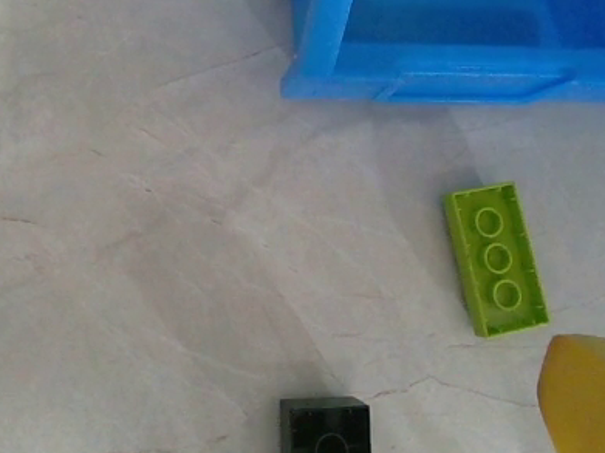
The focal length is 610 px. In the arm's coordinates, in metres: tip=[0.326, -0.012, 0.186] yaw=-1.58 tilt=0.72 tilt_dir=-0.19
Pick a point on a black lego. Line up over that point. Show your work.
Black lego: at (327, 444)
Going straight down, the gripper lands at: (171, 323)
Offset right in the picture ≈ 0.058 m
Offset up in the picture ≈ -0.044 m
Picture right, in the arm's axes = (cos(yaw), sin(yaw)) = (cos(-1.58), sin(-1.58)) = (-0.009, -1.000)
Picture up, in the arm's axes = (-sin(yaw), cos(yaw)) = (1.000, -0.009)
Move = offset right × picture right + offset up × picture up = 0.058 × (-0.009, -1.000) + (-0.044) × (1.000, -0.009) = (-0.045, -0.058) m
New position = tip + move = (0.326, -0.012) + (-0.045, -0.058) = (0.281, -0.070) m
Distance to move = √((-0.045)² + (-0.058)²) = 0.073 m
Already lined up (within 0.02 m)? 0.073 ≥ 0.02, so no
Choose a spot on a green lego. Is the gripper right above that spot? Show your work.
Green lego: at (495, 258)
Going straight down, the gripper lands at: (171, 323)
Offset right in the picture ≈ 0.143 m
Offset up in the picture ≈ 0.025 m
Picture right, in the arm's axes = (cos(yaw), sin(yaw)) = (cos(-1.58), sin(-1.58)) = (-0.009, -1.000)
Picture up, in the arm's axes = (-sin(yaw), cos(yaw)) = (1.000, -0.009)
Move = offset right × picture right + offset up × picture up = 0.143 × (-0.009, -1.000) + 0.025 × (1.000, -0.009) = (0.024, -0.143) m
New position = tip + move = (0.326, -0.012) + (0.024, -0.143) = (0.350, -0.155) m
Distance to move = √(0.024² + (-0.143)²) = 0.145 m
Lined up (within 0.02 m)? 0.145 ≥ 0.02, so no
